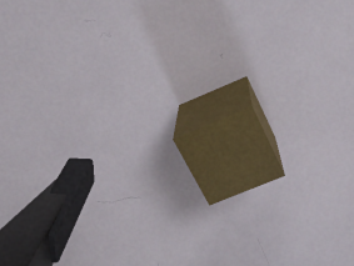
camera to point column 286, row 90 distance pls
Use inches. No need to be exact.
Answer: 7 inches
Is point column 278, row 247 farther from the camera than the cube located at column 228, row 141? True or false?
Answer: True
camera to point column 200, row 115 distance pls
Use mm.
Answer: 163 millimeters
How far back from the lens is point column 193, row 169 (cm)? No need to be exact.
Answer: 16 centimeters
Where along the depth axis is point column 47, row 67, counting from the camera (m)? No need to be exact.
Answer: 0.18 meters
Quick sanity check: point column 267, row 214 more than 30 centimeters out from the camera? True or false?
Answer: False
